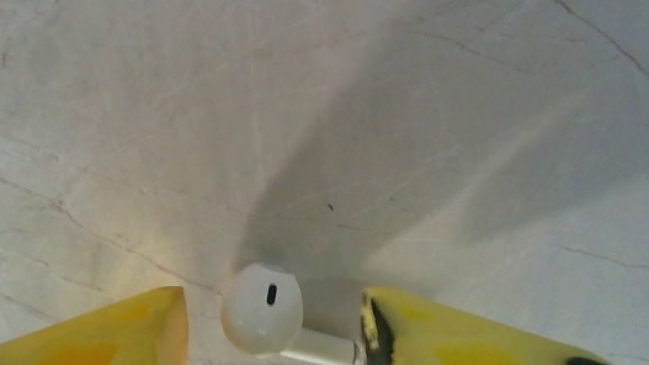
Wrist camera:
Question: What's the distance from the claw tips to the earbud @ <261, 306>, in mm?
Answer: 6mm

